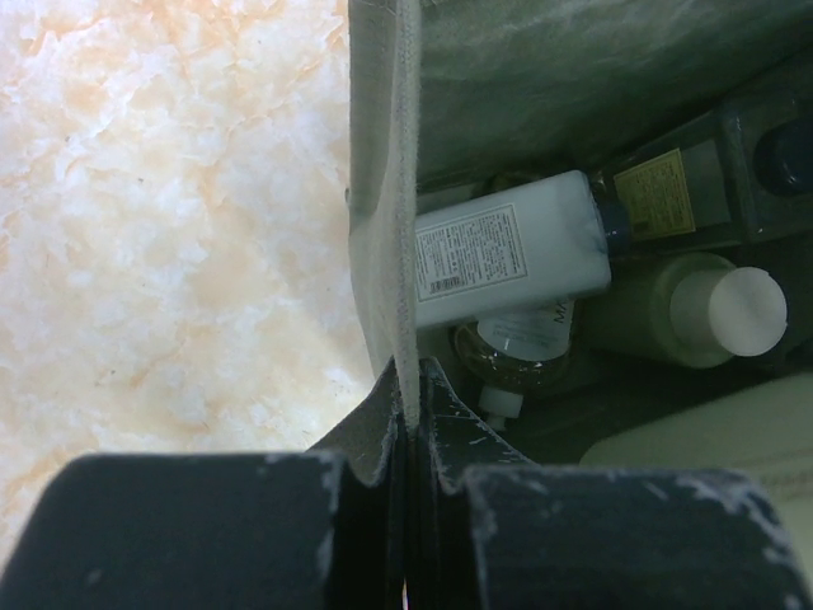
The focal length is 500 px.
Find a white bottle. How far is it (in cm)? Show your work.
Position in the image: (521, 248)
Edge pixels: (501, 192), (531, 308)
Size in the image = sqrt((531 - 501)^2 + (308 - 192)^2) = 120 px
Actual size ≈ 7.4 cm
Depth = focal length * actual size / size in the image = 500 * 7.4 / 120 = 30.8 cm
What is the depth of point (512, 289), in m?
0.302
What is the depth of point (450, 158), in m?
0.277
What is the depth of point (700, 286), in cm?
26.4
